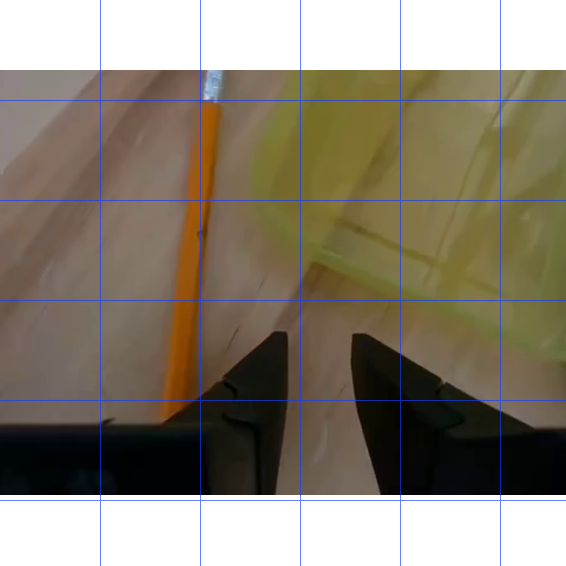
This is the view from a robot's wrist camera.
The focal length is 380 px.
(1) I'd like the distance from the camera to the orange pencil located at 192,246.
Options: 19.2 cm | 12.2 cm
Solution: 12.2 cm
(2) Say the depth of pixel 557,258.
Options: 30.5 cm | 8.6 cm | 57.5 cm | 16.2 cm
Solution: 16.2 cm
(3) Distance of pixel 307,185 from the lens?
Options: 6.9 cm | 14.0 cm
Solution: 14.0 cm
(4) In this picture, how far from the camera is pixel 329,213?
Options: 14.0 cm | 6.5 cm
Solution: 14.0 cm
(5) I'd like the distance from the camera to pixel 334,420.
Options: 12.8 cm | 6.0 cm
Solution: 12.8 cm
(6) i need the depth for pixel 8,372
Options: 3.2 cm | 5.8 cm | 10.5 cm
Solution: 10.5 cm
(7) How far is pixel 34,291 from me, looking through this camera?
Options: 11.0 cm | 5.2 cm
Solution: 11.0 cm
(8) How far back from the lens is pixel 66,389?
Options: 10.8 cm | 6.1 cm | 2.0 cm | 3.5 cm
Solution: 10.8 cm
